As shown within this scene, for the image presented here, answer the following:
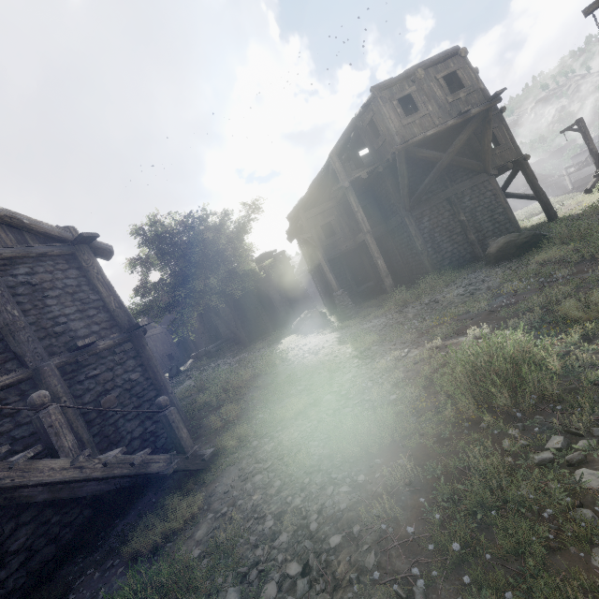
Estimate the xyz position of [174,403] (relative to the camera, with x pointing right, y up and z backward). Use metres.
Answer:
(-3.78, -3.15, -9.05)

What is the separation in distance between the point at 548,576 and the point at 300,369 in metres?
7.93

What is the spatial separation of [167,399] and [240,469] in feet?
7.21

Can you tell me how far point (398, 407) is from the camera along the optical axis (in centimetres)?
538

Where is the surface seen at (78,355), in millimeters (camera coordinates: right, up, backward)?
(-5468, -1376, -7398)

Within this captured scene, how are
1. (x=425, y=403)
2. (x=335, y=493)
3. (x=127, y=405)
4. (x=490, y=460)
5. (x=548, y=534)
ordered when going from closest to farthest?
(x=548, y=534)
(x=490, y=460)
(x=335, y=493)
(x=425, y=403)
(x=127, y=405)

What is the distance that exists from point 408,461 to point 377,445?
2.38 ft

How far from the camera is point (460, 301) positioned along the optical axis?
34.9 ft

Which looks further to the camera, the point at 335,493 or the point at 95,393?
the point at 95,393

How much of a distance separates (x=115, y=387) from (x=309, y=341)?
808cm

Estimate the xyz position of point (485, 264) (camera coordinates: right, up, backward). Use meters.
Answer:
(8.35, 1.58, -13.45)

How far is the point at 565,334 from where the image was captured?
517cm

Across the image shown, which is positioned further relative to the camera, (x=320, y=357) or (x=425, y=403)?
(x=320, y=357)

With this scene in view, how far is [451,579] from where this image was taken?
2.47 metres

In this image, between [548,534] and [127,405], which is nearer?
[548,534]

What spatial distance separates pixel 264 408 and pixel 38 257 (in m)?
7.14

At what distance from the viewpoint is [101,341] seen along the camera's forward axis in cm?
805

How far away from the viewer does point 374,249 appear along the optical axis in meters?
15.8

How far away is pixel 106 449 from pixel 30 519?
167cm

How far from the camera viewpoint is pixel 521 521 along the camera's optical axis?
8.70 ft

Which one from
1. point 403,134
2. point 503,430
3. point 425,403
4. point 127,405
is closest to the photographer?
point 503,430

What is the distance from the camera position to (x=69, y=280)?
320 inches

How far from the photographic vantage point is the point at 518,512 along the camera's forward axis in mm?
2727
